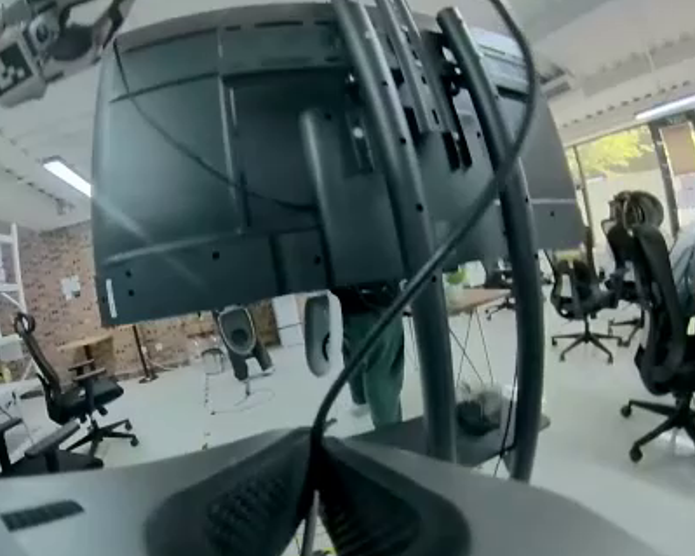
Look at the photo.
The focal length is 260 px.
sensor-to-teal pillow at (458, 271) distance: No teal pillow visible
